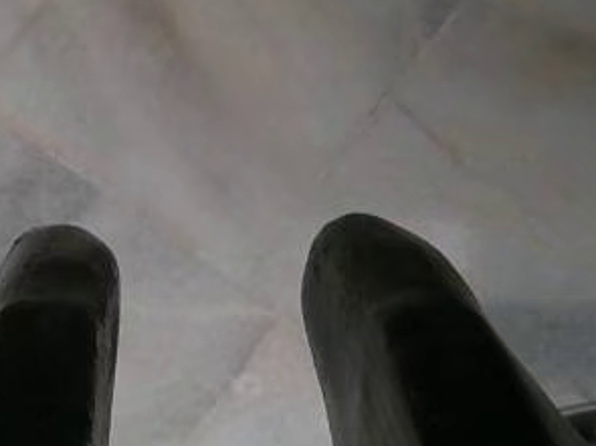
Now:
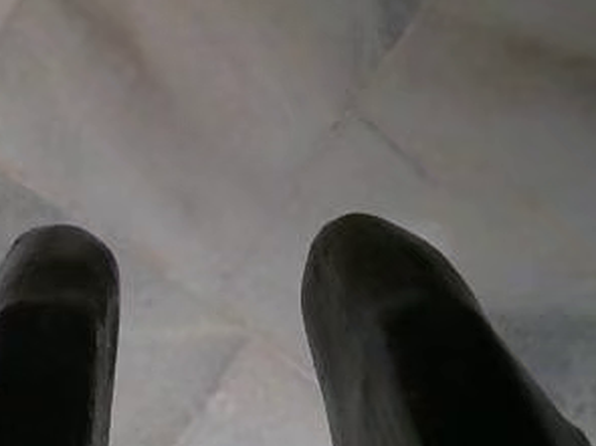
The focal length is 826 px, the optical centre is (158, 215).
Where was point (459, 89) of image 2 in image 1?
[499, 80]
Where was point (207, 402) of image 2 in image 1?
[232, 383]
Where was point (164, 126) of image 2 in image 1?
[200, 106]
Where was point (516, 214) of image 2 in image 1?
[551, 207]
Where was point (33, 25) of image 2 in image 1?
[73, 1]
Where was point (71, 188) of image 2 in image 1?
[105, 165]
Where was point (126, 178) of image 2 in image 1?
[160, 157]
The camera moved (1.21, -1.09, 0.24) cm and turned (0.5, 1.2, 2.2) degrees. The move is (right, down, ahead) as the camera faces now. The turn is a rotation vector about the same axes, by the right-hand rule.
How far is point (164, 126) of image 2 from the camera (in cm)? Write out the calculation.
Match in image 1: (200, 106)
Lens distortion: small
Without the rotation = (200, 106) rotated by (-0.5, -1.2, -2.2) degrees = (179, 112)
Shift in x = 179 − 164 = 15 px
Pixels from centre = 179 − 158 = 21 px
Depth = (focal length × move right − pixels from centre × move ahead) / shift = (826 × 1.21 − 21 × 0.24) / 15 = (999.46 − 5.04) / 15 = 994.42 / 15 = 66.3 cm
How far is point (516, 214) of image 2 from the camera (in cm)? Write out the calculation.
Match in image 1: (551, 207)
Lens distortion: small
Without the rotation = (551, 207) rotated by (-0.5, -1.2, -2.2) degrees = (529, 200)
Shift in y = 200 − 214 = -14 px
Pixels from centre = 200 − 215 = -15 px
Depth = (focal length × move down − pixels from centre × move ahead) / shift = (826 × (-1.09) − (-15) × 0.24) / (-14) = (-900.34 − (-3.6)) / (-14) = -896.74 / (-14) = 64.1 cm
